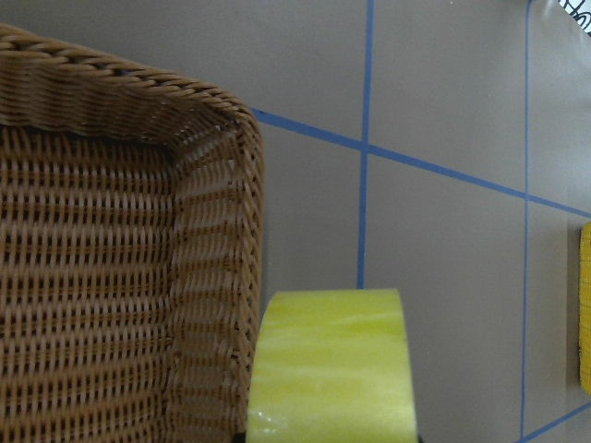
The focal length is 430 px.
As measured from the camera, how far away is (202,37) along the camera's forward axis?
0.339m

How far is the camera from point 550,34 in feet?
2.593

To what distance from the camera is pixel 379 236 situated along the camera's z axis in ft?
1.542

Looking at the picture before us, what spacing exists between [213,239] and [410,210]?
29.1cm

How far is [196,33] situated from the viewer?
1.102ft

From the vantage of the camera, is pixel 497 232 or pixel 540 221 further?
pixel 540 221

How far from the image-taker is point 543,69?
76.6 cm

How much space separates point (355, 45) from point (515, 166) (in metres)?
0.384

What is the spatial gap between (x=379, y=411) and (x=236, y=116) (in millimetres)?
204

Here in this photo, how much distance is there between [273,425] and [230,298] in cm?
16.0

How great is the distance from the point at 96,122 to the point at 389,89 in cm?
33.5

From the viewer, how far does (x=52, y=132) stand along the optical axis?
25.4cm

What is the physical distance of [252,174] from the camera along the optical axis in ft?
0.918

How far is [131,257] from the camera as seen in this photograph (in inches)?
11.08

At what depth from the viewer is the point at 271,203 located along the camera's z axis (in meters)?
0.379

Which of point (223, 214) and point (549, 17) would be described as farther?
point (549, 17)

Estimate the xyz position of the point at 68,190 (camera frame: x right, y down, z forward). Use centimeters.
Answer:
(-13.7, -2.0, 25.9)

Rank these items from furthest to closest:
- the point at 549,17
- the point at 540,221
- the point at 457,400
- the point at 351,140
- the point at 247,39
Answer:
the point at 549,17 > the point at 540,221 > the point at 457,400 > the point at 351,140 > the point at 247,39

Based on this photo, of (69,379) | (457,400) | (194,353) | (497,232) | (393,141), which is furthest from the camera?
(497,232)

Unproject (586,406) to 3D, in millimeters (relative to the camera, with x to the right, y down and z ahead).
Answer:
(587, 370, 857)

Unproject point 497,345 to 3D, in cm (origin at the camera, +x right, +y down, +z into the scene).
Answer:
(29.8, 18.1, 63.3)

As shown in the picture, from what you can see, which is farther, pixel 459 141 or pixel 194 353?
pixel 459 141

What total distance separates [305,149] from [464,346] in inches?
14.37
